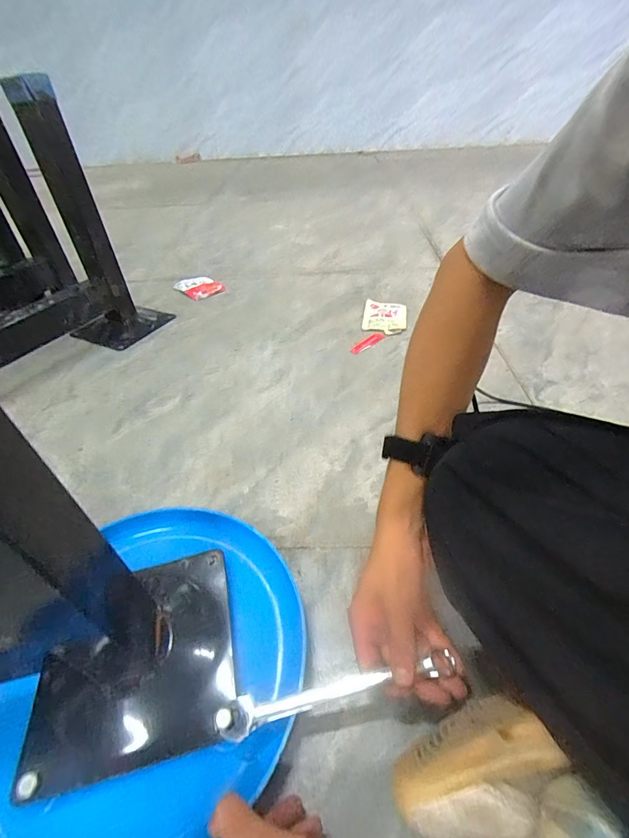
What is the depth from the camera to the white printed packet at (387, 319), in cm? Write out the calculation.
Edges: (362, 318), (407, 317)
True span parallel to the image plane ≈ 9.4 cm
Apparent span = √((407 − 362)² + (318 − 317)²) = 45 px
Focal length ≈ 390 px
Depth = focal length × true span / apparent span = 390 × 9.4 / 45 = 81.5 cm
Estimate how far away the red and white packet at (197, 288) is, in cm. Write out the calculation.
Edges: (179, 292), (224, 284)
True span parallel to the image plane ≈ 11.2 cm
Apparent span = √((224 − 179)² + (292 − 284)²) = 46 px
Depth = focal length × true span / apparent span = 390 × 11.2 / 46 = 95.0 cm
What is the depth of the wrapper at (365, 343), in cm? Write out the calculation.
Edges: (352, 354), (382, 333)
True span parallel to the image plane ≈ 7.2 cm
Apparent span = √((382 − 352)² + (354 − 333)²) = 37 px
Depth = focal length × true span / apparent span = 390 × 7.2 / 37 = 75.9 cm
